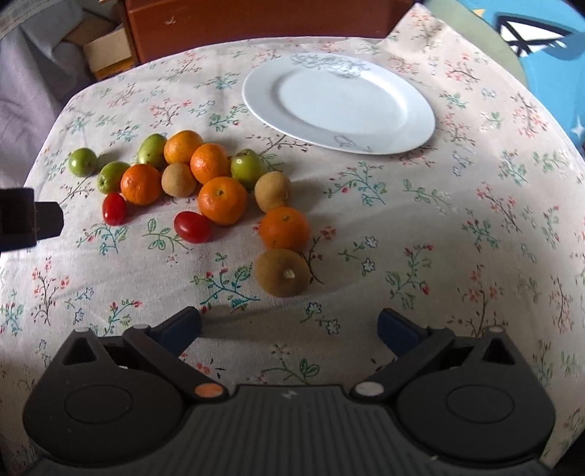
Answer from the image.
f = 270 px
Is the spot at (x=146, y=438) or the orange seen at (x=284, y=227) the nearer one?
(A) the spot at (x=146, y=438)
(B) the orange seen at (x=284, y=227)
A
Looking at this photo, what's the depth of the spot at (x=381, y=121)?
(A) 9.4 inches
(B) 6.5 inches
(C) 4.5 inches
A
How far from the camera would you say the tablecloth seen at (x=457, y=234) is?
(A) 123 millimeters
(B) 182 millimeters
B
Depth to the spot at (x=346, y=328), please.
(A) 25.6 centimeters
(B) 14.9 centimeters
B
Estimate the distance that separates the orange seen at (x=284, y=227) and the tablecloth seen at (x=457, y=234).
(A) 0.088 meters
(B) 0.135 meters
B
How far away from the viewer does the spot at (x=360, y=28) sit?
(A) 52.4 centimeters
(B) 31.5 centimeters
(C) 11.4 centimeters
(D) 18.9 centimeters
B
